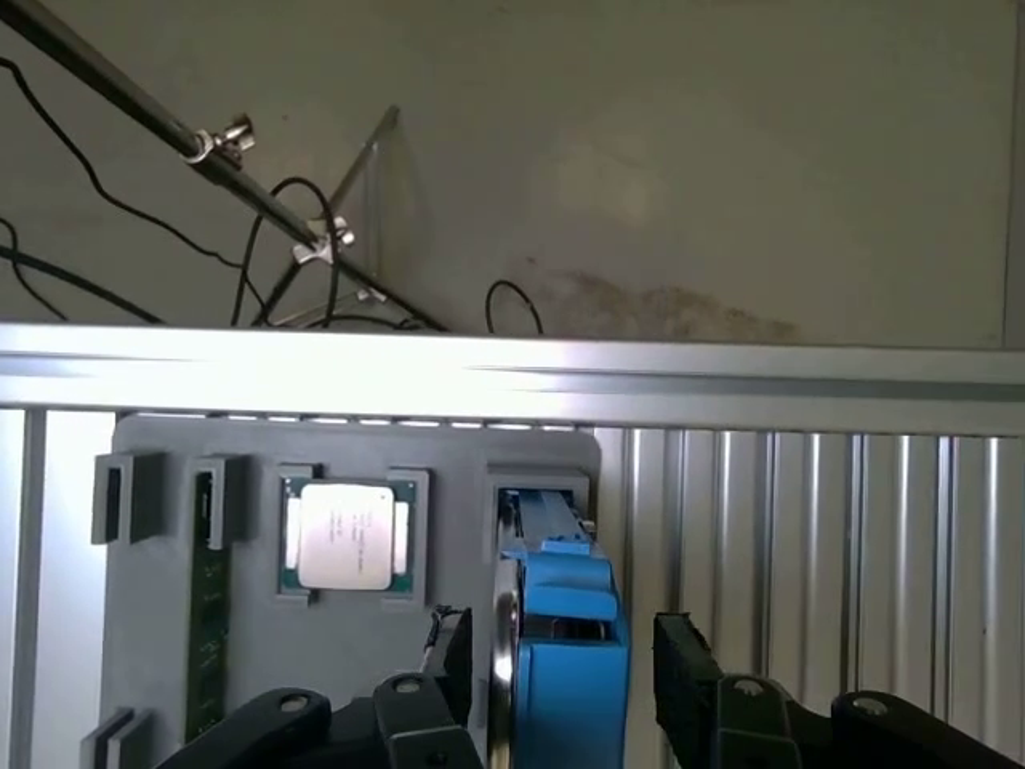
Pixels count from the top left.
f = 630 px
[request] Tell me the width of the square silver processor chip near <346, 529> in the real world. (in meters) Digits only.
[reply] 0.038
